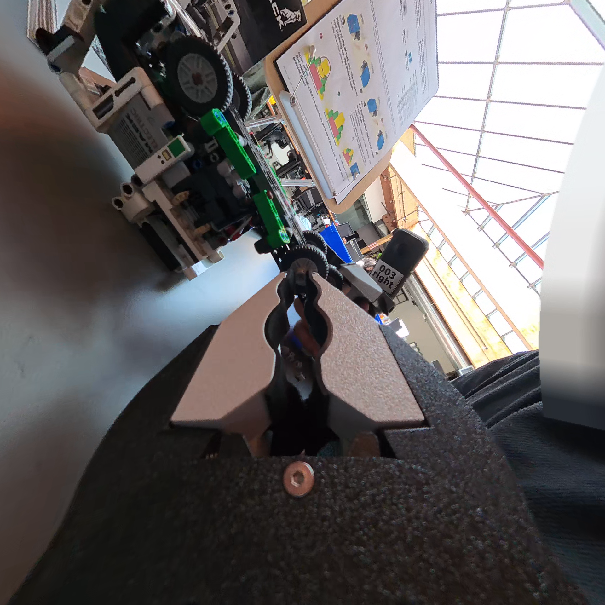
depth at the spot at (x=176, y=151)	12.8 centimeters
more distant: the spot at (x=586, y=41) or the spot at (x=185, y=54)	the spot at (x=586, y=41)
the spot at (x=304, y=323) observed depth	28.8 centimeters
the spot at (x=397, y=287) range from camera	32.5 centimeters
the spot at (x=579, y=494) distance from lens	17.2 centimeters
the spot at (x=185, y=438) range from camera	6.0 centimeters
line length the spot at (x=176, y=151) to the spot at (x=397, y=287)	27.6 centimeters
